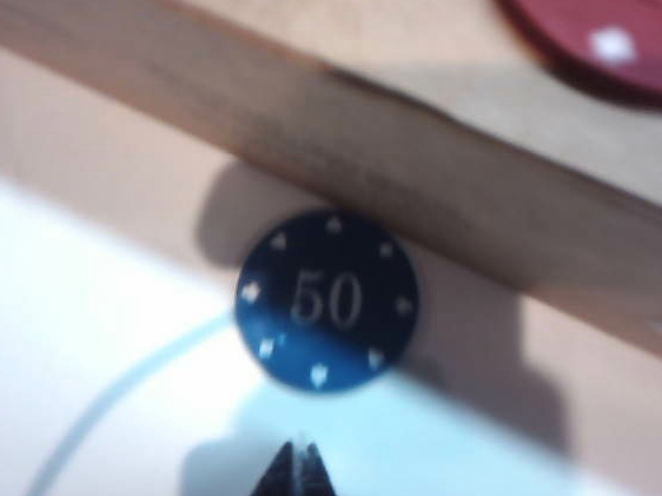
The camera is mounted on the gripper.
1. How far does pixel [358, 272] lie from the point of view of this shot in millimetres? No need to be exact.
~115 mm
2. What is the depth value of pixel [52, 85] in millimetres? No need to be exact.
~128 mm
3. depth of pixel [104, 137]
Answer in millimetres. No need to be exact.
~125 mm
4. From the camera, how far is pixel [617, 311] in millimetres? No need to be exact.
~88 mm
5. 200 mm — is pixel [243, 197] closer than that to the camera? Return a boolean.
True
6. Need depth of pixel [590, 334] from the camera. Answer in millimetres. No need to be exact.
~110 mm
